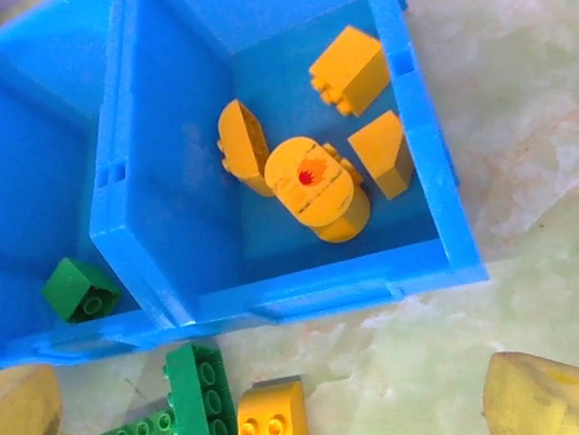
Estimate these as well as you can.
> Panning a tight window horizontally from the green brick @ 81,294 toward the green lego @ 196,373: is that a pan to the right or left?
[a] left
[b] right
[b] right
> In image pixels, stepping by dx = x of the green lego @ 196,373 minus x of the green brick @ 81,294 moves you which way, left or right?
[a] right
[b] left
[a] right
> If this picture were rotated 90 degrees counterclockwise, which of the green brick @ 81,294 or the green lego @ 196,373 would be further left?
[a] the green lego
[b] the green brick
[b] the green brick
